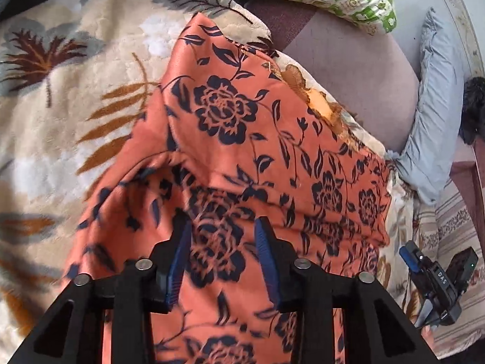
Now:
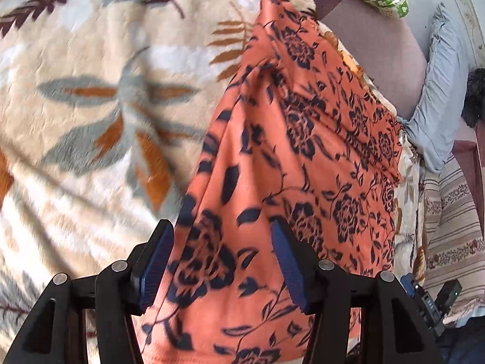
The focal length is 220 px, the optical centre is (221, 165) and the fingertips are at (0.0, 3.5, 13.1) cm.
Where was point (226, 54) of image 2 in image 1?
[104, 150]
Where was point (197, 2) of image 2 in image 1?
[79, 69]
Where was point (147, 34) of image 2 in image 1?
[11, 141]
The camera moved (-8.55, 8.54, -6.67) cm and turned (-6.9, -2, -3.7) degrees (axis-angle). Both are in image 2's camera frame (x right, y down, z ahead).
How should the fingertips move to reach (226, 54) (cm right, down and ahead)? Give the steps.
Same point in image 1: (104, 150)
Lens distortion: too large to triangulate
Estimated depth: about 20.9 cm
Right of the camera: about 0.6 cm
Down from the camera: about -11.7 cm
Offset = (right, down, depth) - fingertips = (0.6, -11.7, 20.9) - (0.0, 3.5, 13.1) = (0.6, -15.2, 7.8) cm
Between the fingers? no
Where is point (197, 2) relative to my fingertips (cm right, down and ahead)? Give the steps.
Same point in image 1: (79, 69)
Lens distortion: too large to triangulate
Estimated depth: about 20.7 cm
Right of the camera: about -2.9 cm
Down from the camera: about -19.5 cm
Offset = (right, down, depth) - fingertips = (-2.9, -19.5, 20.7) - (0.0, 3.5, 13.1) = (-2.9, -23.0, 7.6) cm
Between the fingers? no
